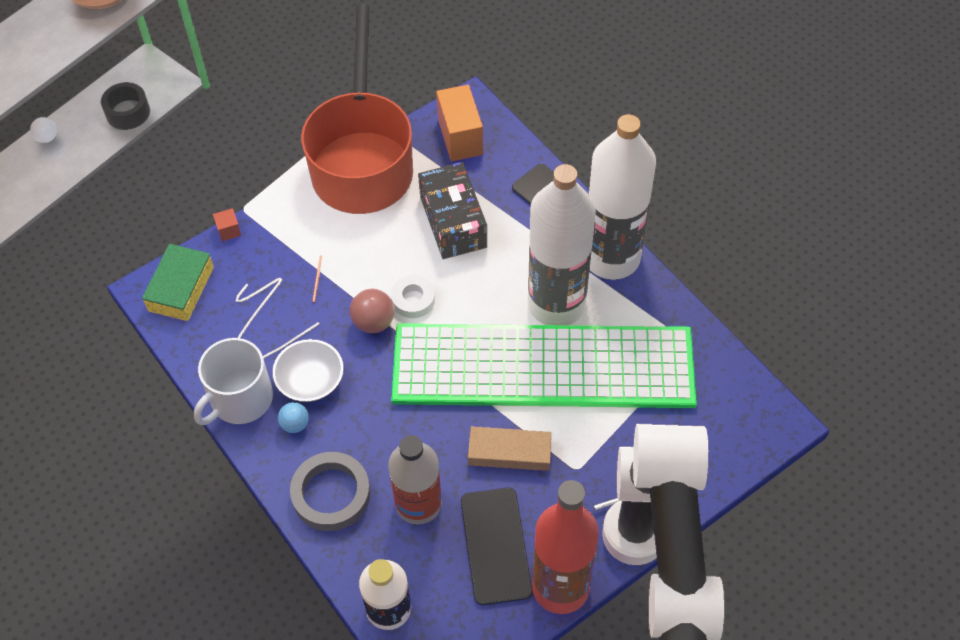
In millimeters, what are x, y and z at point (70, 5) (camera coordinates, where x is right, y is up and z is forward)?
(-872, 669, 2772)

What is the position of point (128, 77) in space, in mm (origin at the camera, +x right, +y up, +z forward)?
(-830, 573, 3076)

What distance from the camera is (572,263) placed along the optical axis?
179.5cm

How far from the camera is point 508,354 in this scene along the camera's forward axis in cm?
189.1

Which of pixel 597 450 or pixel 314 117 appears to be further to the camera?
pixel 314 117

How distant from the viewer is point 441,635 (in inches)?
66.59

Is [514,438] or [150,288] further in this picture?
[150,288]

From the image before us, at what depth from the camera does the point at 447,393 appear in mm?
1858

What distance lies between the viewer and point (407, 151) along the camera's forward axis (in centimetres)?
199.8

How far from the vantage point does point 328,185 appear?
78.80 inches

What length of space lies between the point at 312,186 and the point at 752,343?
106.0 centimetres

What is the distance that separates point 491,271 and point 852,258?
1123 mm

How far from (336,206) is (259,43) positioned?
1242 mm

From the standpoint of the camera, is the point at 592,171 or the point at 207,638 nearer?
the point at 592,171

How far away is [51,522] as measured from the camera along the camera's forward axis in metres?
2.497

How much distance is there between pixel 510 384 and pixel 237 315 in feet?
1.404

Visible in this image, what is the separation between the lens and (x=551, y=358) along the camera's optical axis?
1886mm

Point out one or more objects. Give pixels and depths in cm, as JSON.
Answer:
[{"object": "sponge", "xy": [178, 282], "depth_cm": 194.1}, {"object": "phone", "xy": [496, 546], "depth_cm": 174.6}]
